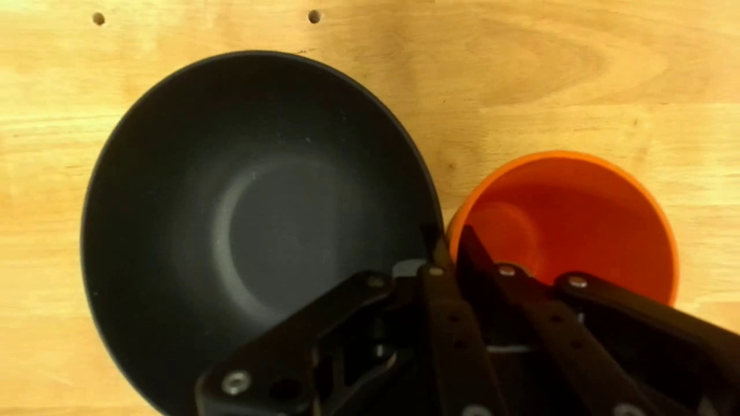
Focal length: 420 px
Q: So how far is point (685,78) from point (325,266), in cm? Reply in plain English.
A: distance from point (685,78) to point (325,266) is roughly 30.0 cm
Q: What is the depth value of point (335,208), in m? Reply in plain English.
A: In this image, the depth of point (335,208) is roughly 0.262 m.
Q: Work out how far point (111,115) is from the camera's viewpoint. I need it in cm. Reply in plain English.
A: Point (111,115) is at a depth of 32.1 cm.
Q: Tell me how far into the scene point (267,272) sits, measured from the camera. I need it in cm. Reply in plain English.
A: The z-distance from the camera to point (267,272) is 26.9 cm.
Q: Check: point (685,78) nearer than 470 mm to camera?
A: Yes
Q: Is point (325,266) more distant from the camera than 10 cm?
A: Yes
